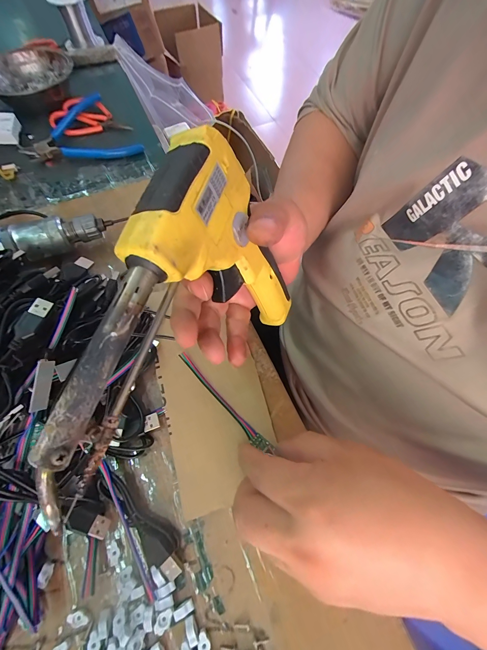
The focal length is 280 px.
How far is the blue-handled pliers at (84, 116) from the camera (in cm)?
39.0
